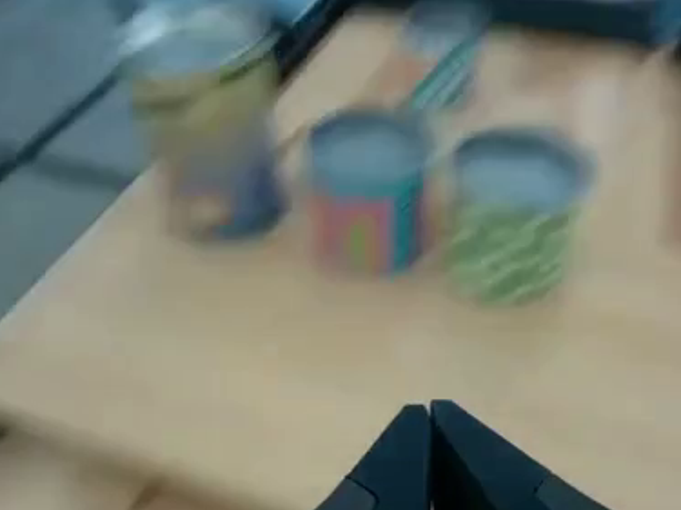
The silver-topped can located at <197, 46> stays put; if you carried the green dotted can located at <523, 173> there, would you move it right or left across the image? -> left
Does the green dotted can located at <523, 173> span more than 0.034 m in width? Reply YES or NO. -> YES
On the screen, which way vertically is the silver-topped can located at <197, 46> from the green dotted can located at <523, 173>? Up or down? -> up
